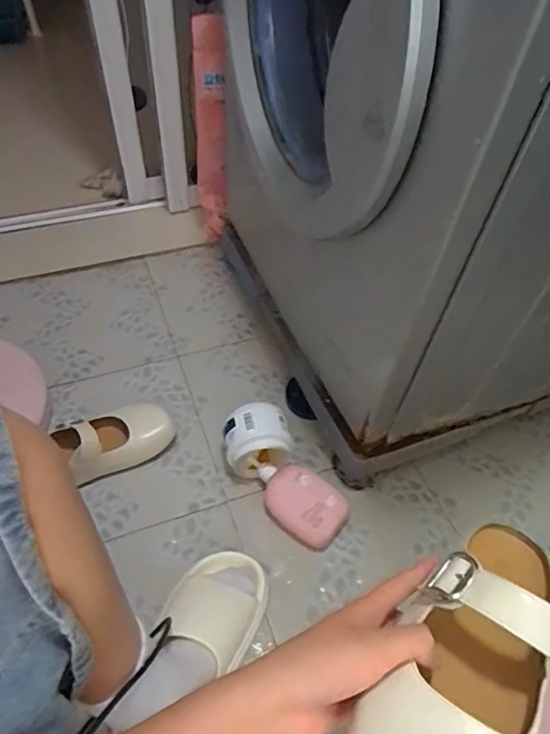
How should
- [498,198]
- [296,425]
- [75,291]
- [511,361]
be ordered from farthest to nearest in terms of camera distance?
1. [75,291]
2. [296,425]
3. [511,361]
4. [498,198]

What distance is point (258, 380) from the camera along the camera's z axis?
35.86 inches

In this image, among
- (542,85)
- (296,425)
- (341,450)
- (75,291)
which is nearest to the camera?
(542,85)

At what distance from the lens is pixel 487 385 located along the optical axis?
2.326 feet

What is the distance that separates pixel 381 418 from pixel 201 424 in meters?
0.327

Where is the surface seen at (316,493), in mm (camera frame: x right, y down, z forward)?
(60, 182, 741)

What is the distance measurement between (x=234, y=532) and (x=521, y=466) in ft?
1.557

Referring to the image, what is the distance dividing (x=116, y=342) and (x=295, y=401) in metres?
0.359

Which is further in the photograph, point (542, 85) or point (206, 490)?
point (206, 490)

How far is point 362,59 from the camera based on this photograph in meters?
0.421

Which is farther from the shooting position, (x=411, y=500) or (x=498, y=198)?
(x=411, y=500)

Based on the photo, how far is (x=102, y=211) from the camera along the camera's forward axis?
3.933 feet

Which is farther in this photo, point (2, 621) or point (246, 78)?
point (246, 78)

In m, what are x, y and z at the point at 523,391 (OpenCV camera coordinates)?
(0.368, 0.036, 0.764)

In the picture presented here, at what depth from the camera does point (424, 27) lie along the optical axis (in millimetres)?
372

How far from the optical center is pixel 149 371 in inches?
36.85

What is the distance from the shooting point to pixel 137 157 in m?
1.165

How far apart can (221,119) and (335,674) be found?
0.940 meters

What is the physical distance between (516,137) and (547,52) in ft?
0.189

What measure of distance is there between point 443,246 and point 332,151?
146 millimetres

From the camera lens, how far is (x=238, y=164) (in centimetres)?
105.3

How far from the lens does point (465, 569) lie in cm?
32.3

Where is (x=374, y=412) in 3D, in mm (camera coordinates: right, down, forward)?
(131, 60, 679)
